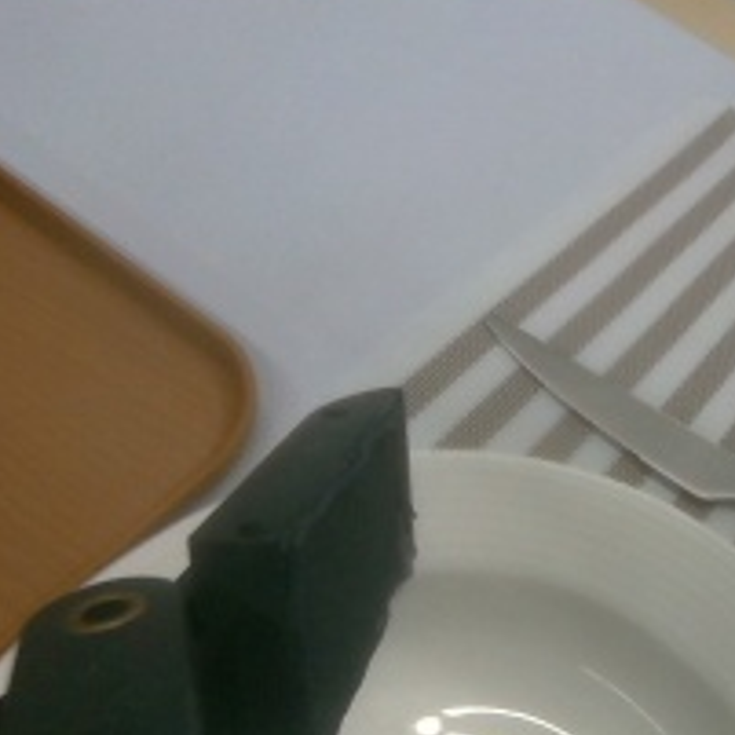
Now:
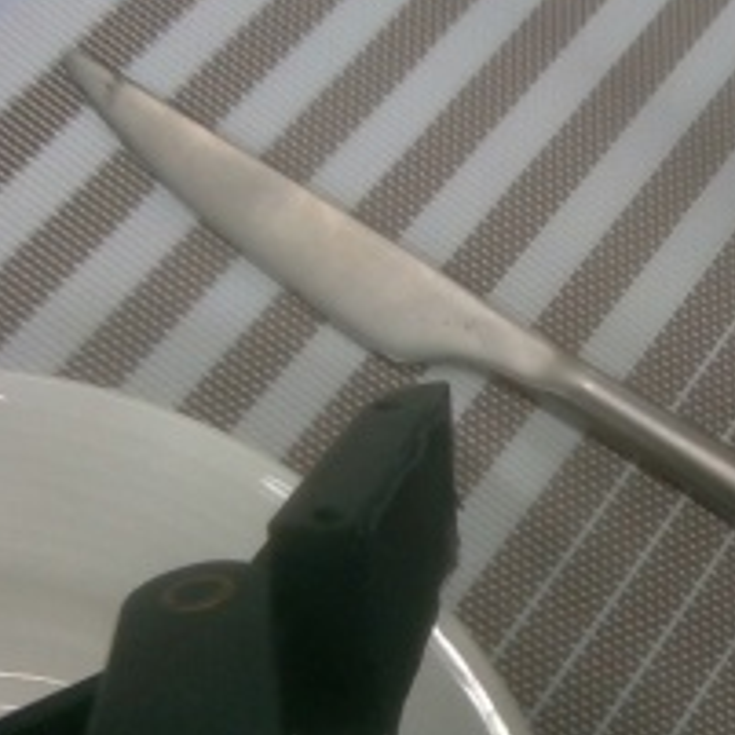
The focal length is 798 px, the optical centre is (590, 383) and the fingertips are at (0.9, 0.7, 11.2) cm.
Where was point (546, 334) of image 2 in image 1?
out of view
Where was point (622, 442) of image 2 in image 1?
out of view
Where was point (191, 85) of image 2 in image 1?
[557, 336]
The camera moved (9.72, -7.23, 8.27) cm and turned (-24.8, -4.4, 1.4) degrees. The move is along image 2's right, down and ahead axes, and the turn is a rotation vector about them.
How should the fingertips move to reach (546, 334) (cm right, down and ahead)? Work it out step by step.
Same point in image 1: out of view, so can't triangulate
Estimated depth: about 17.9 cm
Right of the camera = (x - centre x) * depth / focal length = (546 - 590) * 17.9 / 798 = -1.0 cm
Down from the camera = (y - centre y) * depth / focal length = (334 - 383) * 17.9 / 798 = -1.1 cm
Offset = (right, down, depth) - fingertips = (-1.0, -1.1, 17.9) - (0.9, 0.7, 11.2) = (-1.9, -1.8, 6.7) cm
Would closing now pinch that exact spot? no
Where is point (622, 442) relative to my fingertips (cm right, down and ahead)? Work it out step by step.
Same point in image 1: out of view, so can't triangulate
Estimated depth: about 17.6 cm
Right of the camera = (x - centre x) * depth / focal length = (622 - 590) * 17.6 / 798 = 0.7 cm
Down from the camera = (y - centre y) * depth / focal length = (442 - 383) * 17.6 / 798 = 1.3 cm
Offset = (right, down, depth) - fingertips = (0.7, 1.3, 17.6) - (0.9, 0.7, 11.2) = (-0.2, 0.6, 6.4) cm
Would closing now pinch that exact spot? no
